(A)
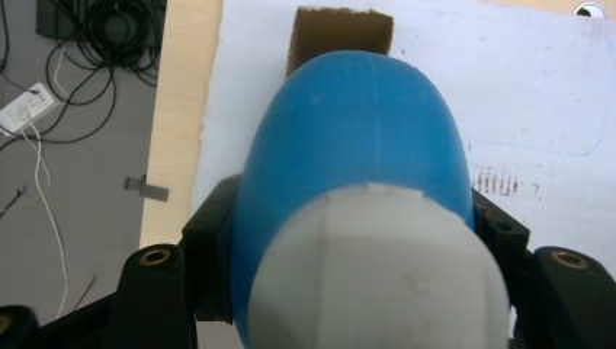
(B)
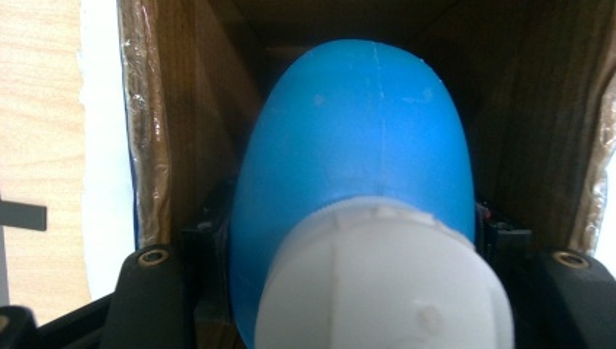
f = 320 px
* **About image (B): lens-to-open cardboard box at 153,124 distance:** 69 mm
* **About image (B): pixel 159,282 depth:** 63 mm
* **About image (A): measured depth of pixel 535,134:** 477 mm
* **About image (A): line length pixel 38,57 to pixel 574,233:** 1612 mm
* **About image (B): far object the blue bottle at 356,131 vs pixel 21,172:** pixel 21,172
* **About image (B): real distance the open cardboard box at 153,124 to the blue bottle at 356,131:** 46 mm
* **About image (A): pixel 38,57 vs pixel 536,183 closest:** pixel 536,183
